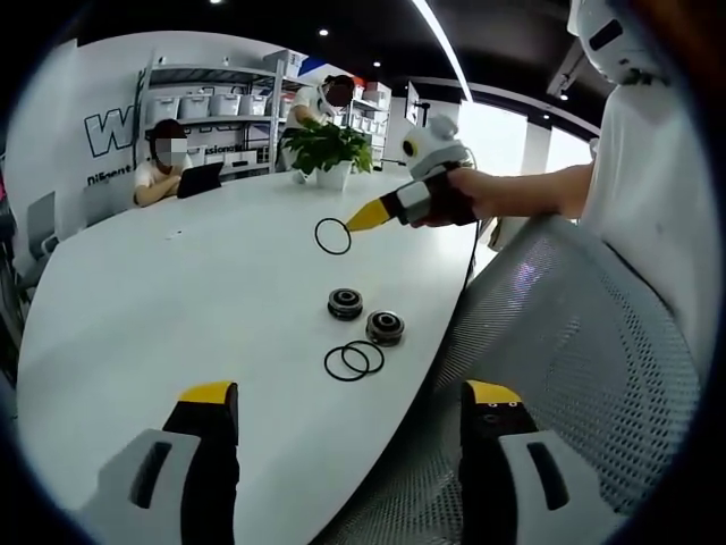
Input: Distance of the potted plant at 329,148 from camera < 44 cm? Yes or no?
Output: no
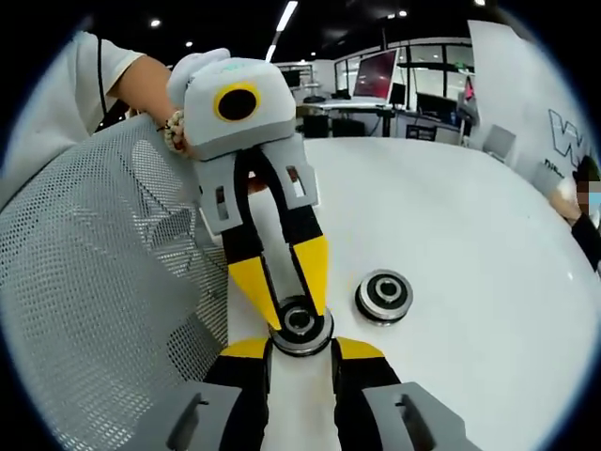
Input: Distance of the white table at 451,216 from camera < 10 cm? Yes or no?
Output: no
